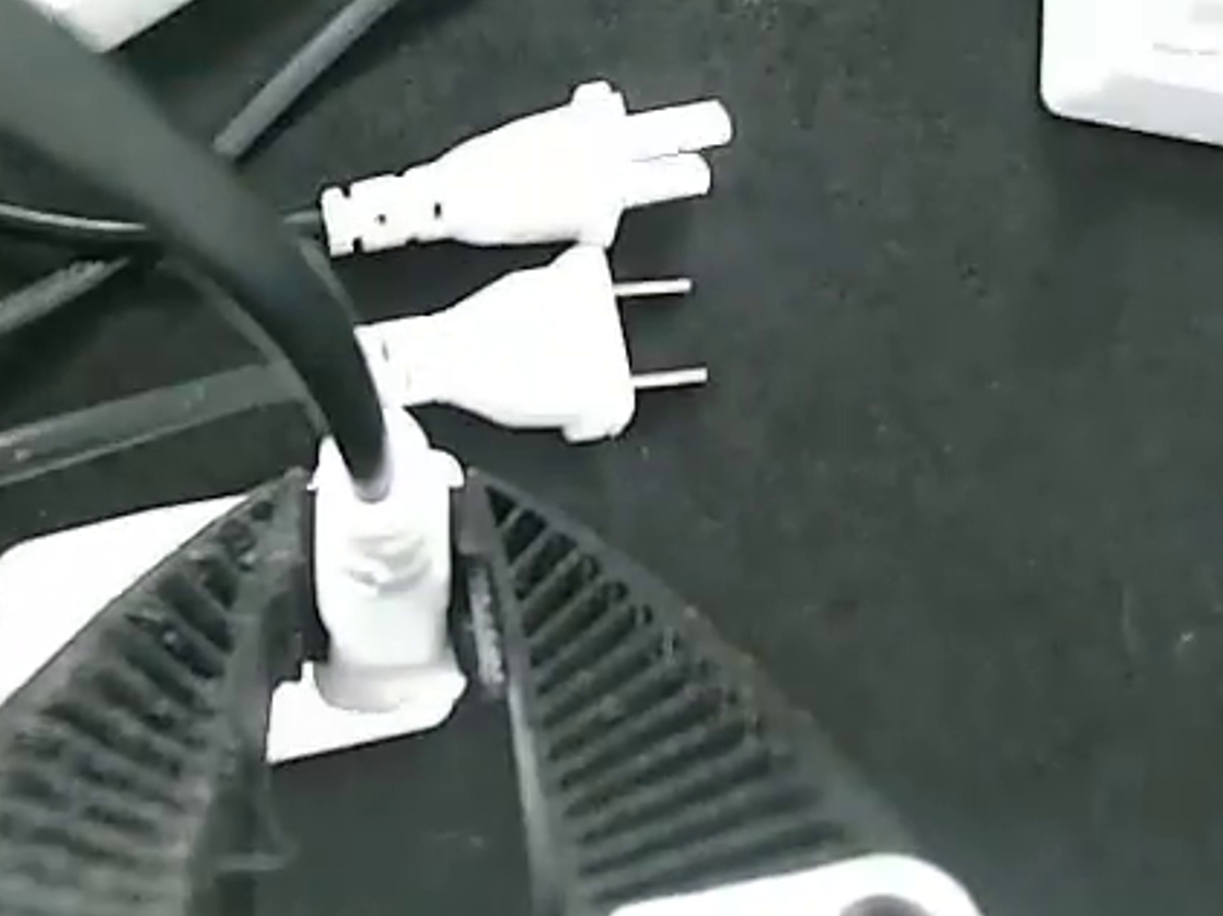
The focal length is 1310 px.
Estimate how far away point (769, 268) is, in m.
0.184
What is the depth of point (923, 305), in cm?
18.8
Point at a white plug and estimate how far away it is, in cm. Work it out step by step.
Pixel: (528, 355)
Opposite edges: (510, 275), (574, 443)
Span in pixels = sqrt((574 - 510)**2 + (443 - 275)**2) = 180 px
Actual span ~ 2.3 cm
Distance = focal length * actual span / span in pixels = 1310 * 2.3 / 180 = 16.7 cm
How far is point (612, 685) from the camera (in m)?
0.100
